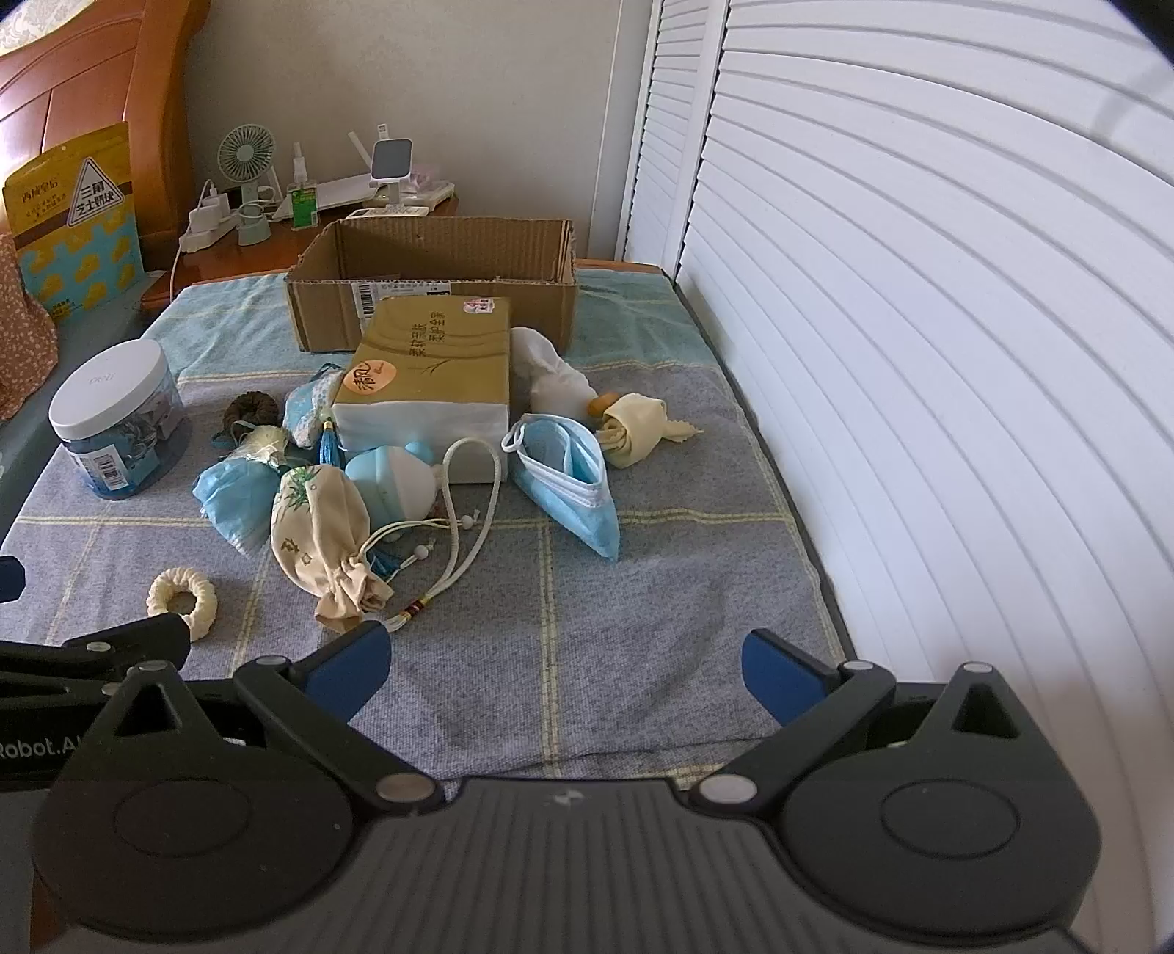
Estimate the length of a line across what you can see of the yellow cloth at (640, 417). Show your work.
Physical size ~ 3.6 cm
Endpoints: (629, 394), (654, 446)
Size in the image = sqrt((654 - 629)**2 + (446 - 394)**2) = 58 px
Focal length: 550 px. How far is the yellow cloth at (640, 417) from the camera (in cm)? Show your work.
Distance = focal length * physical size / size in the image = 550 * 3.6 / 58 = 34.1 cm
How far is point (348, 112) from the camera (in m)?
0.78
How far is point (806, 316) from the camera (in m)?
0.31
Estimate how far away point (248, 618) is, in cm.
24.1
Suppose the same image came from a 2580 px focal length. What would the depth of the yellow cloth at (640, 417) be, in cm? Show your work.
Distance = focal length * physical size / size in the image = 2580 * 3.6 / 58 = 160.1 cm
